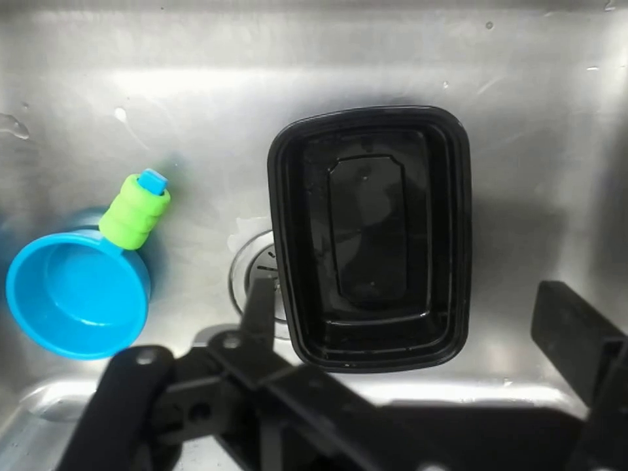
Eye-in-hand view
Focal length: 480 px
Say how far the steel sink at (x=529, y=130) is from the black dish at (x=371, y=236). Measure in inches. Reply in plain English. Estimated: 6.1 inches.
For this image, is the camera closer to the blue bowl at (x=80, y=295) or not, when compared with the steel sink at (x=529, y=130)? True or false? false
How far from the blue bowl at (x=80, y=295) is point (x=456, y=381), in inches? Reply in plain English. The distance is about 14.7 inches.
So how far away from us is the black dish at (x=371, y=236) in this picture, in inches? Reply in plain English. The camera is 16.6 inches from the black dish at (x=371, y=236).
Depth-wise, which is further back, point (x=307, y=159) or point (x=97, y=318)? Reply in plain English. Point (x=97, y=318) is farther.
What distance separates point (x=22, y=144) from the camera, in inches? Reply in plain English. That's 16.0 inches.
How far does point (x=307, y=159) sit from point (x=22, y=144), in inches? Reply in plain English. About 9.4 inches, straight-line.
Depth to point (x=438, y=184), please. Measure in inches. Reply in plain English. Looks like 15.3 inches.
